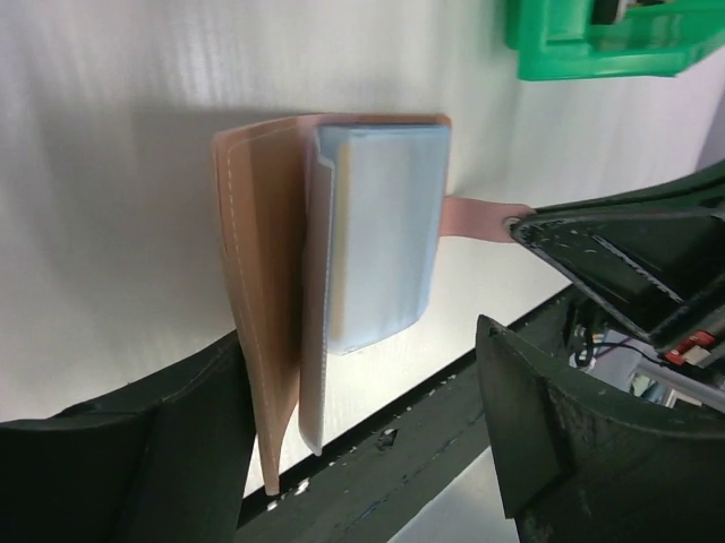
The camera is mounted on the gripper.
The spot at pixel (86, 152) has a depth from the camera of 118 mm.
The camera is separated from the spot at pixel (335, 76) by 164 mm.
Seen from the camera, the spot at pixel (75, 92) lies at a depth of 112 mm.
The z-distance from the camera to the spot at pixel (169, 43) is 123 mm.
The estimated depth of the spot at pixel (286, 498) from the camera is 231 mm.
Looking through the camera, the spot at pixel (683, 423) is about 62 mm away.
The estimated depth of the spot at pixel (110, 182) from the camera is 125 mm.
